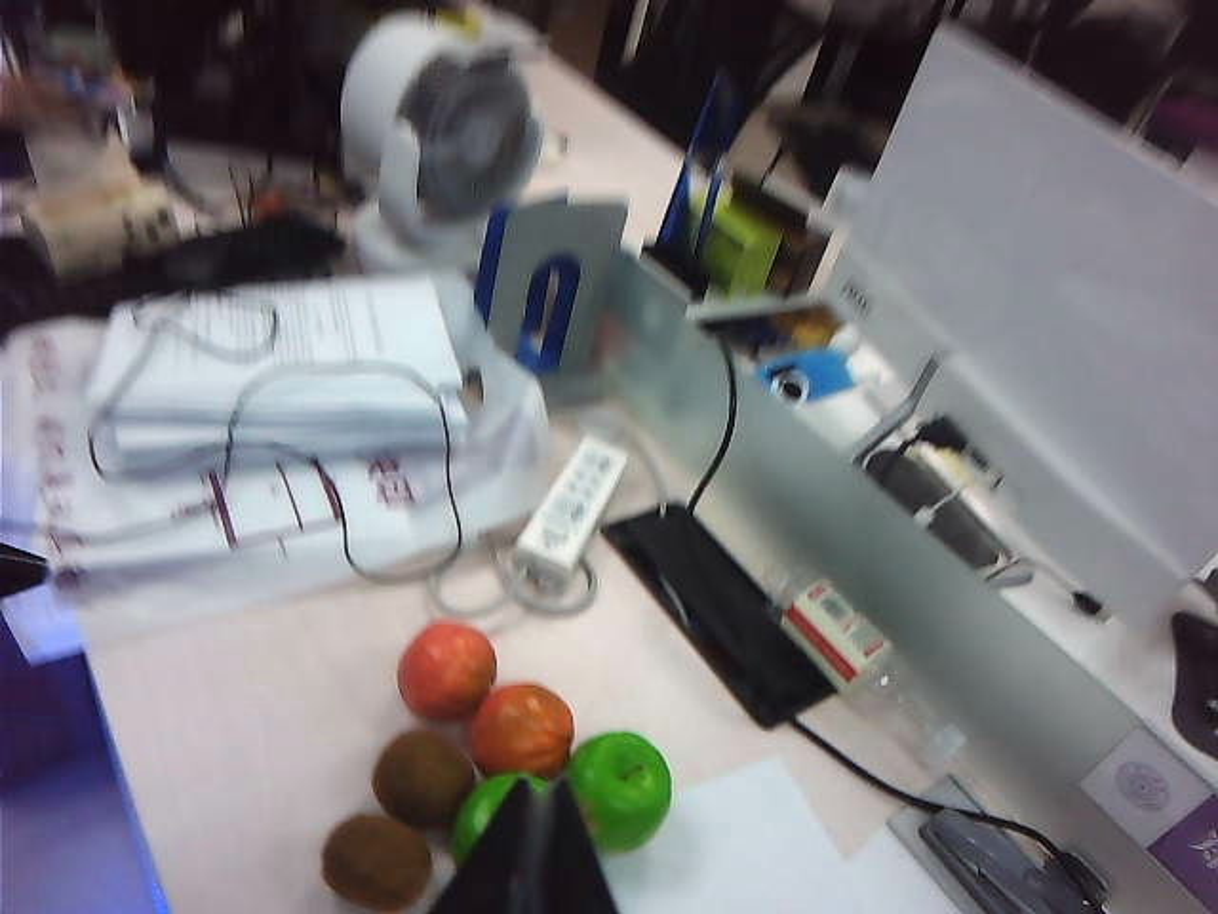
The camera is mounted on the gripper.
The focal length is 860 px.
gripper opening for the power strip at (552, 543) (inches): 2
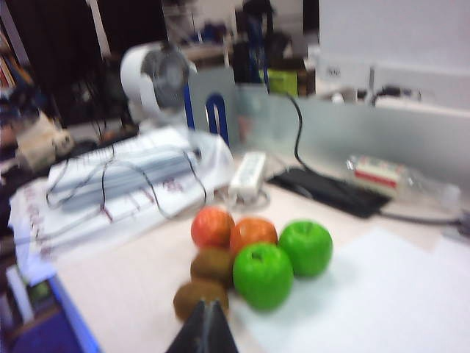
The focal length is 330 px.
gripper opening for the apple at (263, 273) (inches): 3
